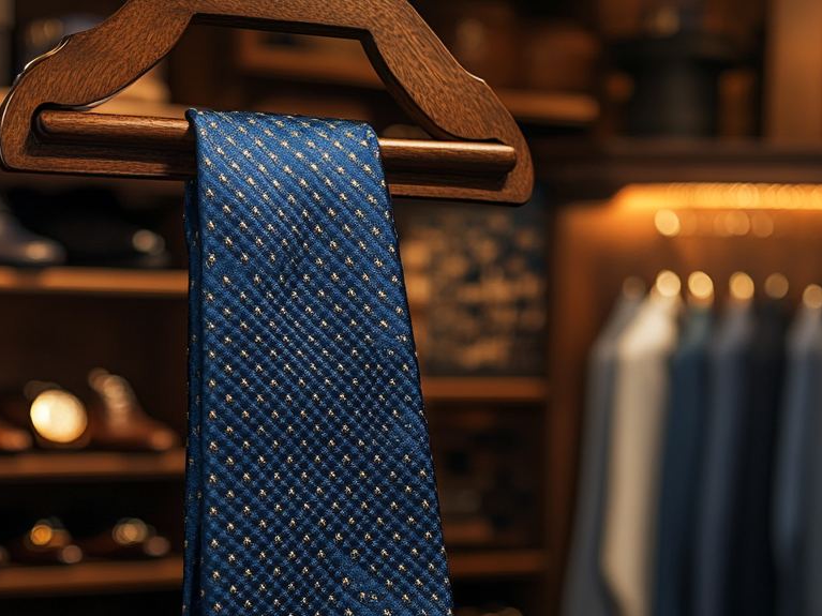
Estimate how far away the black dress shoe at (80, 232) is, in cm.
210.2
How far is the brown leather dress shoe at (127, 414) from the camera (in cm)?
210.9
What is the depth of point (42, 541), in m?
2.080
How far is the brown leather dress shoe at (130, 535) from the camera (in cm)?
212.9
